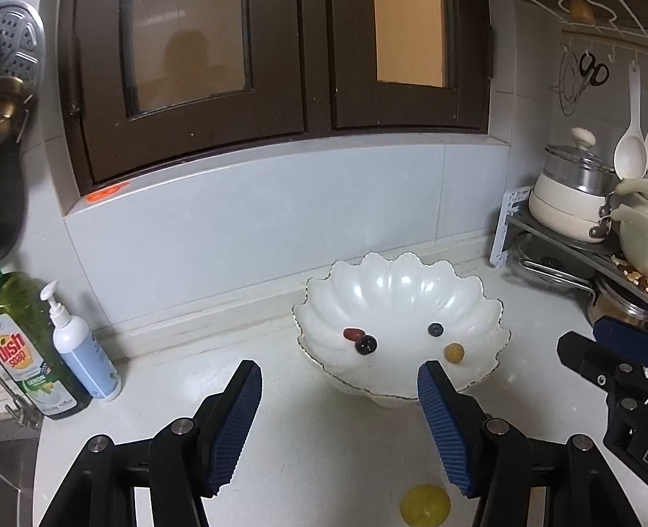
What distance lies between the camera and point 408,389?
0.35 meters

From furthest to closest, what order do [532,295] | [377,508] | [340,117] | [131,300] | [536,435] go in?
[532,295]
[340,117]
[131,300]
[536,435]
[377,508]

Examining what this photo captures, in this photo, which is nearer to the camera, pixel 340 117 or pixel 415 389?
pixel 415 389

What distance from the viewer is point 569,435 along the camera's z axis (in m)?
0.25

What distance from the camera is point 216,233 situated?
41.3 centimetres

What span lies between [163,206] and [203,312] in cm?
17.5

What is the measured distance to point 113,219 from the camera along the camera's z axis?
0.34 metres

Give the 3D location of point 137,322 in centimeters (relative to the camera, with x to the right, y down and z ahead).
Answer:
(-29.6, 8.8, 42.0)

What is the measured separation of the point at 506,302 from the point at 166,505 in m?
0.58

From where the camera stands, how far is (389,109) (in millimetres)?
481

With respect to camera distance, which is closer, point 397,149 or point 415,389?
point 415,389

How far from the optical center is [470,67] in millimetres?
484

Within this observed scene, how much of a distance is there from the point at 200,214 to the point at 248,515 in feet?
1.20

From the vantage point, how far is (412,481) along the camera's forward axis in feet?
0.83

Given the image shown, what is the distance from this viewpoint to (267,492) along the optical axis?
0.25 metres

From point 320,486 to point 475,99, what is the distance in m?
0.71

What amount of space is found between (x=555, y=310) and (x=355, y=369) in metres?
0.40

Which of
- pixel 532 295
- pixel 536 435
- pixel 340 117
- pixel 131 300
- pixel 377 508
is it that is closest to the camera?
pixel 377 508

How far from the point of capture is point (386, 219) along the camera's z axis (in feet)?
1.66

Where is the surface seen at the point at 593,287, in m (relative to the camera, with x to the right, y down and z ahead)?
(0.486, 0.033, 0.402)

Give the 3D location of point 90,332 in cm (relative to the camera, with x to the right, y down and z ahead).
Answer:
(-31.9, 8.6, 32.6)

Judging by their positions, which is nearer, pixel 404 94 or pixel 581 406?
pixel 581 406

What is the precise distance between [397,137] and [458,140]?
12.6 cm
